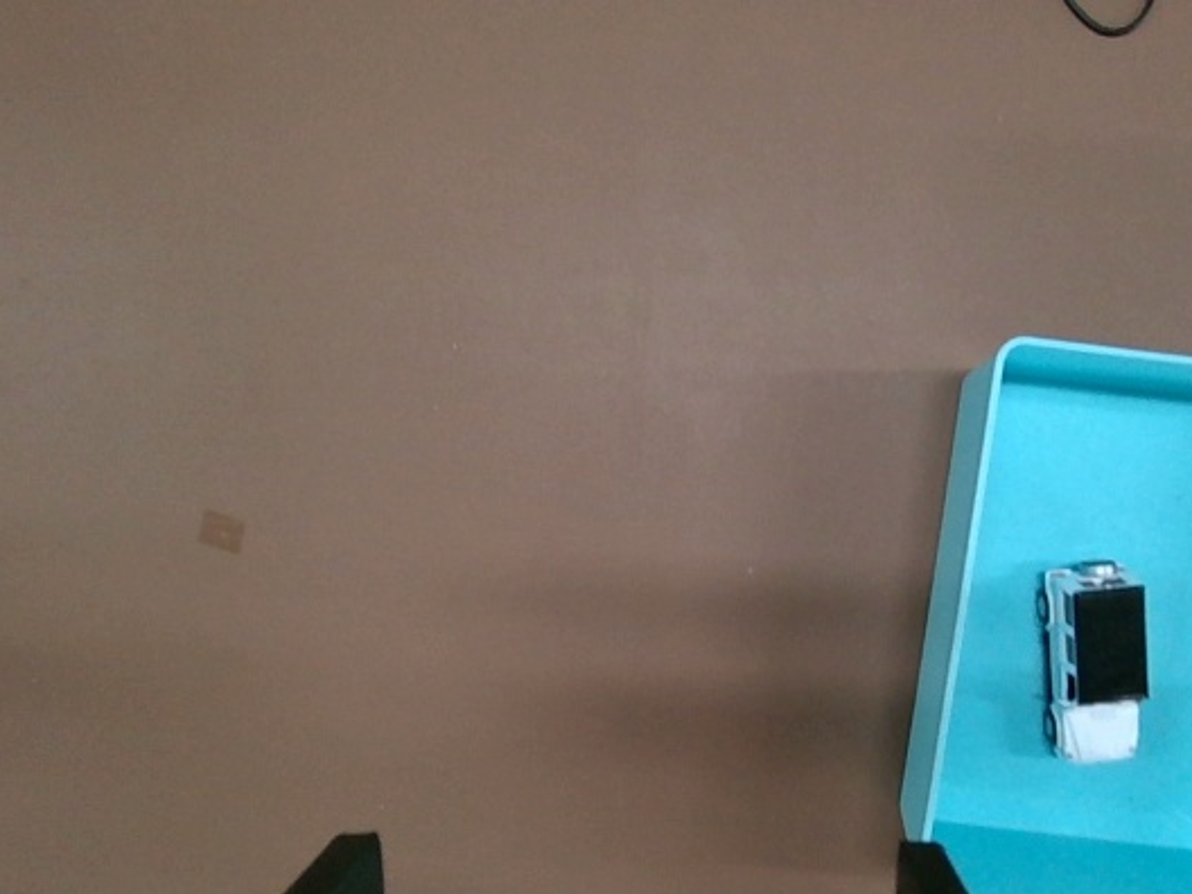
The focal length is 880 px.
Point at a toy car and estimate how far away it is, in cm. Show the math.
Location: (1093, 599)
Opposite edges: (1088, 563), (1099, 761)
Apparent size = sqrt((1099 - 1088)**2 + (761 - 563)**2) = 198 px
Actual size ~ 12.5 cm
Distance from the camera = focal length * actual size / apparent size = 880 * 12.5 / 198 = 55.6 cm
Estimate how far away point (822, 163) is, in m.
0.535
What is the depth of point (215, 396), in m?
0.567
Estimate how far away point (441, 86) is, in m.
0.536
